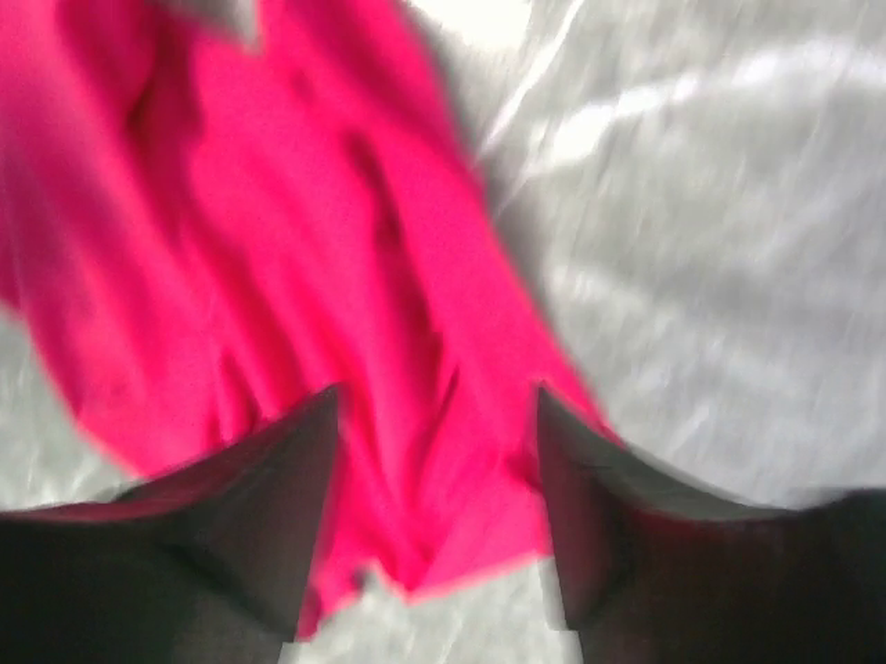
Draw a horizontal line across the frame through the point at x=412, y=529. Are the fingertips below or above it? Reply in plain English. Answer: The fingertips appear above the point at x=412, y=529 in the frame.
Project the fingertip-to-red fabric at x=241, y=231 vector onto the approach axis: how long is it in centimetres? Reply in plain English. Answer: That'd be 12 cm.
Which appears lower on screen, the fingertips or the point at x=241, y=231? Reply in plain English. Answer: In the image, the fingertips appear lower than the point at x=241, y=231.
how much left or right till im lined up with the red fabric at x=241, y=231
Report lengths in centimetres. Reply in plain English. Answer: Estimate: 10 cm to the left.
